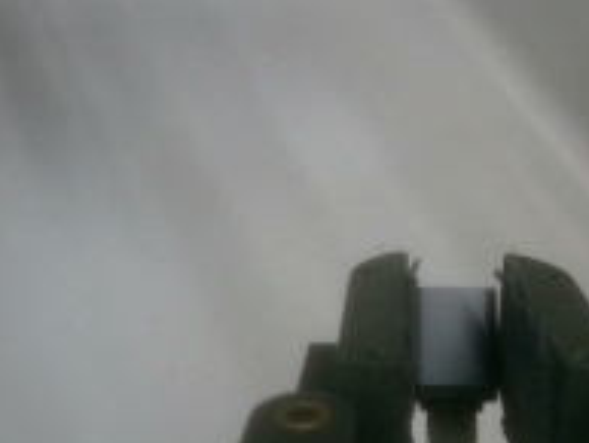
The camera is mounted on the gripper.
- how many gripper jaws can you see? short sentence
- Two gripper jaws are visible.
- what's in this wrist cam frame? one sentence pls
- Dark gripper jaws at the lower right with a small grey, square-faced block between them, against a blurry pale background.
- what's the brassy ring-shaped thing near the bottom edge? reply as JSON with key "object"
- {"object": "a brass-coloured ring set in a dark rounded part of the gripper"}
- How far away does the point at (456, 340) sit from the point where this was shot?
- approximately 87 millimeters
